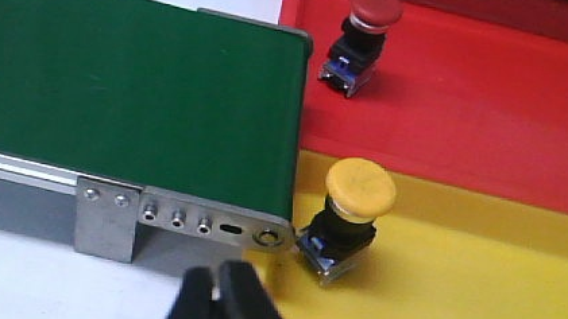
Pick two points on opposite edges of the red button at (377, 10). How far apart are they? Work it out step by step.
Actual size ≈ 3.4 cm
Opposite edges: (350, 4), (399, 16)
Size in the image = √((399 - 350)² + (16 - 4)²) = 50 px
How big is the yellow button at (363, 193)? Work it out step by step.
Actual size ≈ 3.5 cm
Opposite edges: (348, 159), (374, 218)
Size in the image = √((374 - 348)² + (218 - 159)²) = 64 px
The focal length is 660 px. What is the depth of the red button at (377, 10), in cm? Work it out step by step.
Depth = focal length · actual size / size in the image = 660 · 3.4 / 50 = 44.9 cm
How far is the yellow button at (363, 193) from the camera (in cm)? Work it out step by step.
Depth = focal length · actual size / size in the image = 660 · 3.5 / 64 = 36.1 cm
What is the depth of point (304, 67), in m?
0.418
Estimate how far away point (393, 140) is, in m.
0.480
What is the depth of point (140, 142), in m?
0.353
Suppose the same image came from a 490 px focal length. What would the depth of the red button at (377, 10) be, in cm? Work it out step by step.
Depth = focal length · actual size / size in the image = 490 · 3.4 / 50 = 33.3 cm
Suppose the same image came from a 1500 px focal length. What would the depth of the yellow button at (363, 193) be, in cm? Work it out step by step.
Depth = focal length · actual size / size in the image = 1500 · 3.5 / 64 = 82.0 cm
